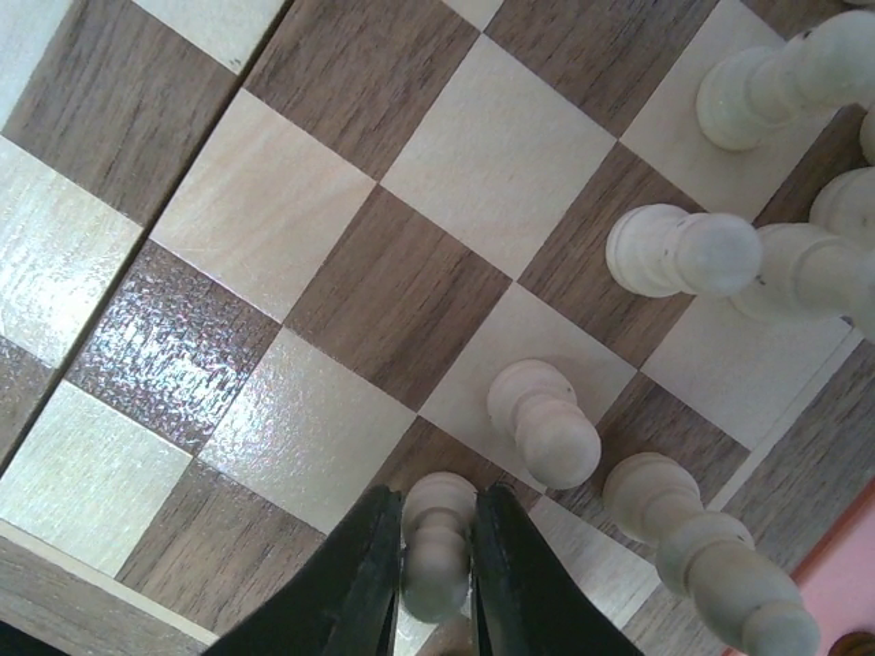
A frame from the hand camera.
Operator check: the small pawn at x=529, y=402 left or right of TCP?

In this image, the small pawn at x=529, y=402 sits on the gripper's right.

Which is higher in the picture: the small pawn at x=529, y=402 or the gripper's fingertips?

In the picture, the small pawn at x=529, y=402 appears higher than the gripper's fingertips.

